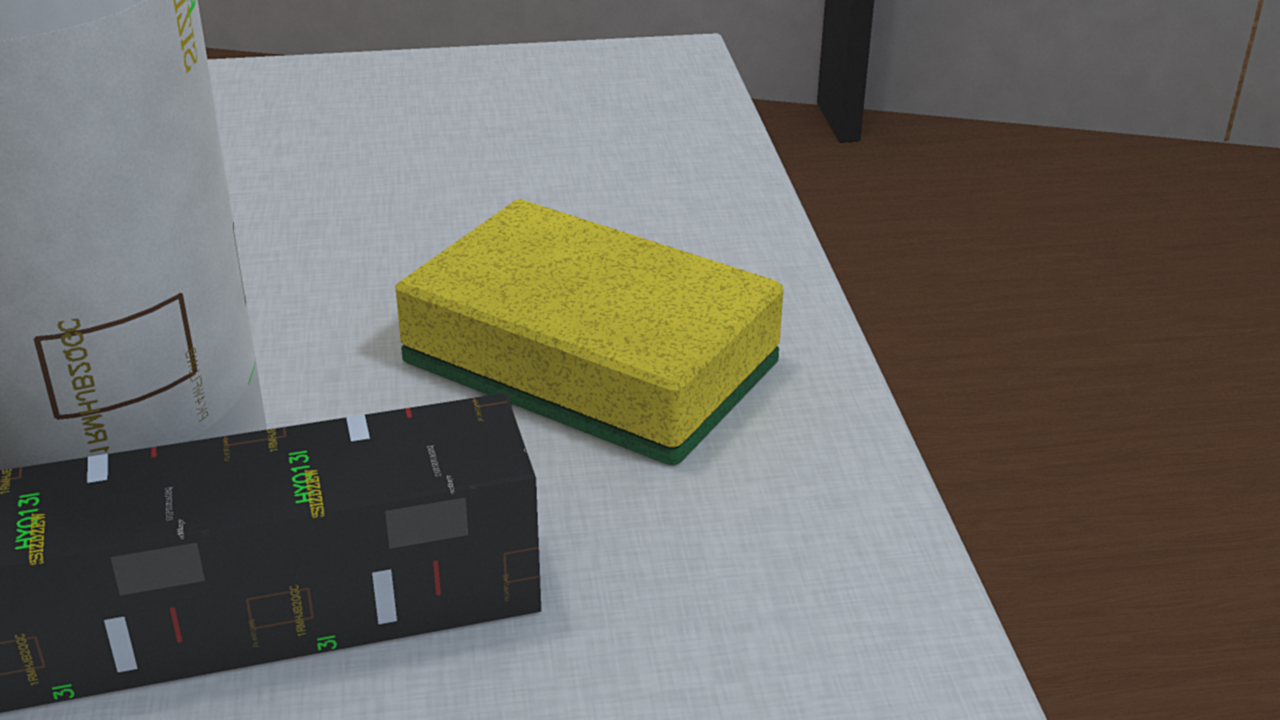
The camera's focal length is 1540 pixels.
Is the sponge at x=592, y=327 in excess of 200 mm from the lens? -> Yes.
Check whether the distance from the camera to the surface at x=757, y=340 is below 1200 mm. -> Yes.
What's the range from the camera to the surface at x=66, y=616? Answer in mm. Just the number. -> 362
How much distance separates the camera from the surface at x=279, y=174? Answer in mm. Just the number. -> 601
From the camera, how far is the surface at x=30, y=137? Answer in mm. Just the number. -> 335
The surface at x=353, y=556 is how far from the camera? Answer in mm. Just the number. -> 375
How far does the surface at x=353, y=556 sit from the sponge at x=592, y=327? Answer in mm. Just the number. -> 116
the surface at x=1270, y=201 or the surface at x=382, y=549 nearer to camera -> surface at x=382, y=549
